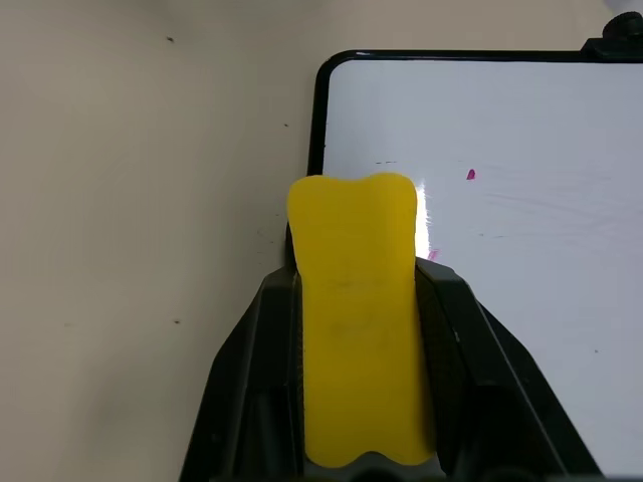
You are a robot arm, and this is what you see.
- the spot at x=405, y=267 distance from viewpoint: 0.087 m
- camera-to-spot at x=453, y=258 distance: 0.104 m
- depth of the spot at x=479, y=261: 0.103 m
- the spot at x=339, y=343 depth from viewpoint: 0.081 m
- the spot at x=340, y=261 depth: 0.088 m
